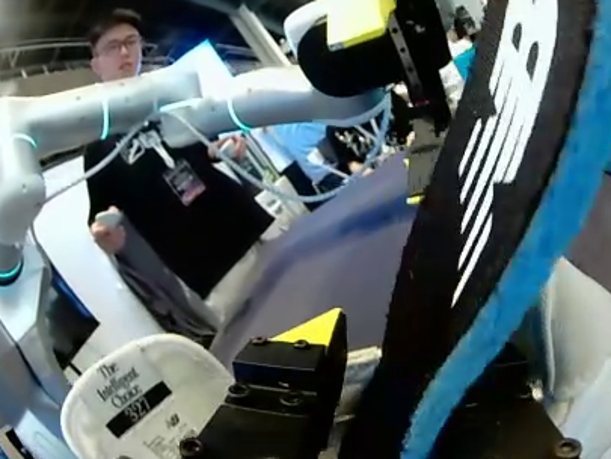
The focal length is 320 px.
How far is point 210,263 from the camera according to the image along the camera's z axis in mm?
933

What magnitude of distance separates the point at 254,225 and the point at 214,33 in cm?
656.1

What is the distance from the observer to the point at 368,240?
18.52 inches

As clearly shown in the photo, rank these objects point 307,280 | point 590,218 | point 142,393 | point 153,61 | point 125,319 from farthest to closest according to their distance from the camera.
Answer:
point 153,61, point 125,319, point 307,280, point 590,218, point 142,393

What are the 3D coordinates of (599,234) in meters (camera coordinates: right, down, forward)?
(0.213, 0.011, 0.160)

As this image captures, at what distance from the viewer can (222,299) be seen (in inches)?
36.42

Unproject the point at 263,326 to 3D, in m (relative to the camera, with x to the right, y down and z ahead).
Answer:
(-0.072, 0.155, 0.491)

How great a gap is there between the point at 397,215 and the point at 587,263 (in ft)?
1.054

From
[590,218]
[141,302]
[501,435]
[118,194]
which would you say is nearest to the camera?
[501,435]

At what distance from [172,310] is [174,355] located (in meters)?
2.867

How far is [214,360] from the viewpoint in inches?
4.99

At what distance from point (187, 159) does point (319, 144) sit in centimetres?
186.9

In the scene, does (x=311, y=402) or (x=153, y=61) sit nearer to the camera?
(x=311, y=402)

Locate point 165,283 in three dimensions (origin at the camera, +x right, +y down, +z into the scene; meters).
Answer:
(-1.240, 0.479, 2.562)

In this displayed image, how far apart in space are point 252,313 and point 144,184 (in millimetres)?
556

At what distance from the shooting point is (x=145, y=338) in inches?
4.67

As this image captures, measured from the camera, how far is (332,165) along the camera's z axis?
8.725 ft

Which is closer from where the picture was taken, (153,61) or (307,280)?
(307,280)

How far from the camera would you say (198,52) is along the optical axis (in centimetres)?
165.6

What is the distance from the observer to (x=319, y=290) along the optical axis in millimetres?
455

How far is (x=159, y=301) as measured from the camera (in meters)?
2.644

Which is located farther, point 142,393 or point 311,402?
point 142,393

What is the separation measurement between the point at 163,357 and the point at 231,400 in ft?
0.194
